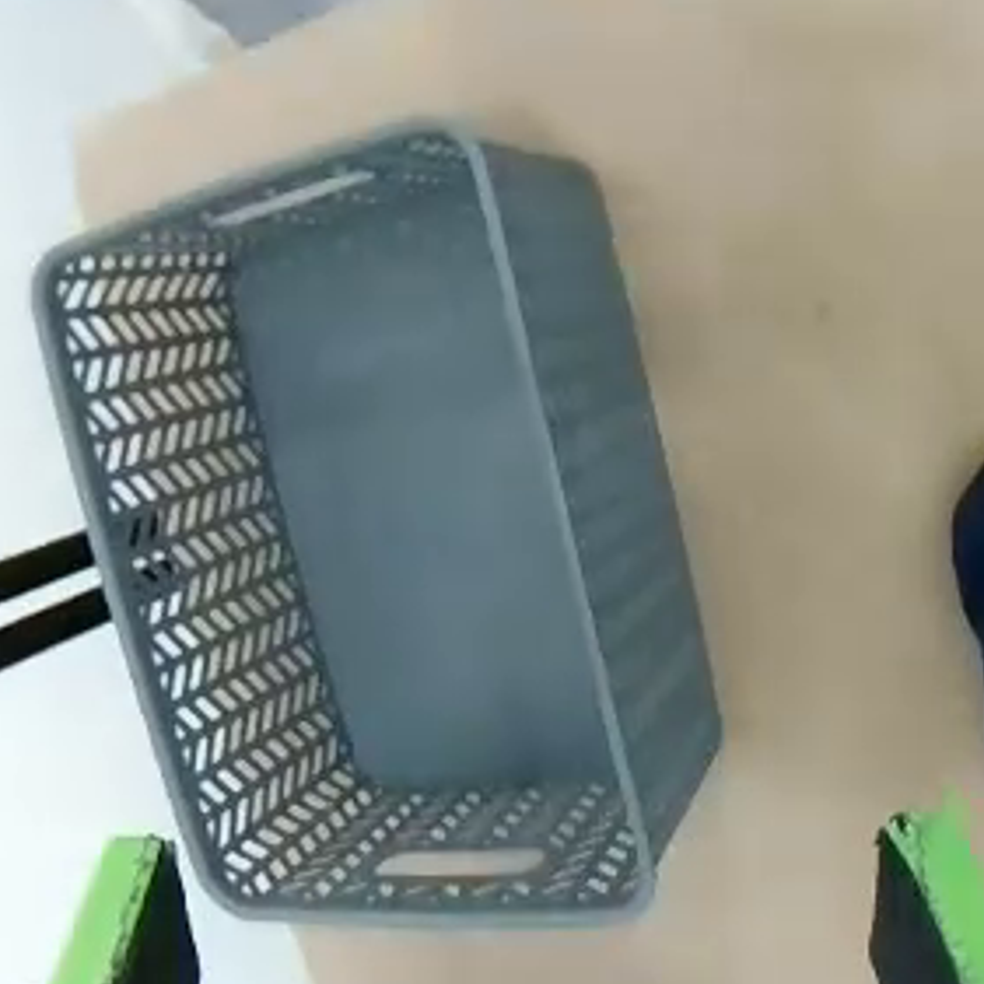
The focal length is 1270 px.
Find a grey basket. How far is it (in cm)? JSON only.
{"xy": [362, 428], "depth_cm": 59.8}
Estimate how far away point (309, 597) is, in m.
0.632
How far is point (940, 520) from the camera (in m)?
0.513
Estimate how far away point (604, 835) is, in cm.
53.0
